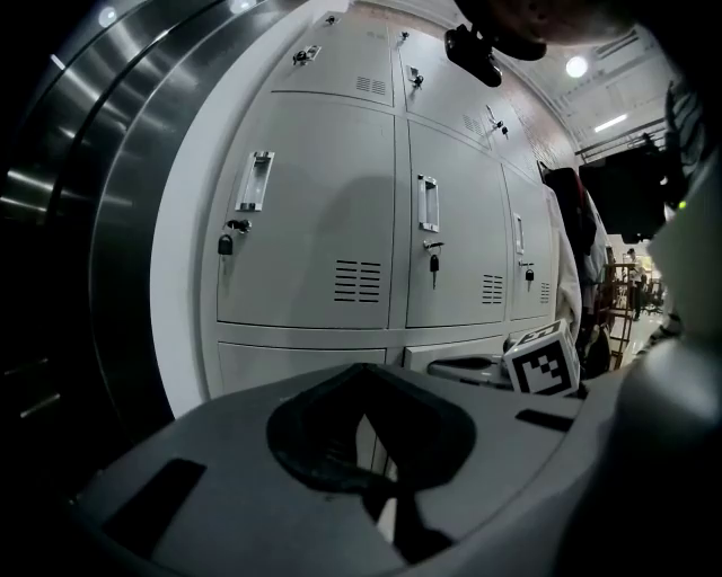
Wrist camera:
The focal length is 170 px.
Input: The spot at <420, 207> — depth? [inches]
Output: 10.5 in.
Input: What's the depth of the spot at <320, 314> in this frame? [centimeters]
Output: 23.6 cm.
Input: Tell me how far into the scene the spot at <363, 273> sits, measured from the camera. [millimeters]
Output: 249 mm.
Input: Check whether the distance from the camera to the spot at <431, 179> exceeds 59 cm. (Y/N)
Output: N.
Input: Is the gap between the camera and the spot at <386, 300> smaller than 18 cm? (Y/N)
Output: N.
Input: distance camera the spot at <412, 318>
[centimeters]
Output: 26.7 cm.
